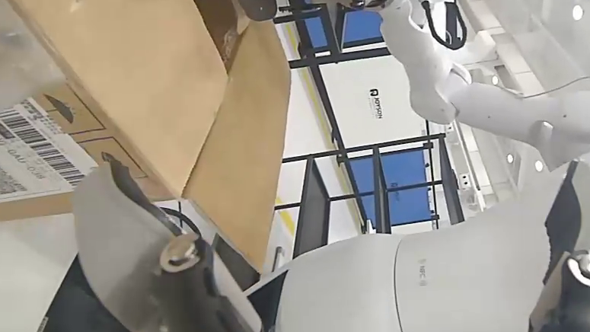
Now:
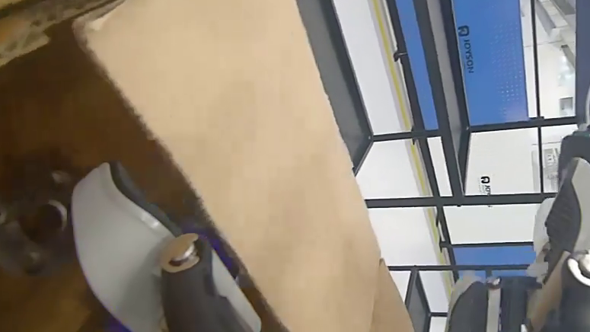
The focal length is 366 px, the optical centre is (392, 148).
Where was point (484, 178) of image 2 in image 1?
[373, 91]
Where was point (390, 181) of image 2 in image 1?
hidden
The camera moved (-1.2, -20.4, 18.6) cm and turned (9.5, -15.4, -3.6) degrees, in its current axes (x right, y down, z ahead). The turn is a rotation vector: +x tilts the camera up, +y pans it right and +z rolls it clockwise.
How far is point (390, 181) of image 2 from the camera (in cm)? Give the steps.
Same point in image 1: hidden, so can't triangulate
Depth by eye ≈ 293.6 cm
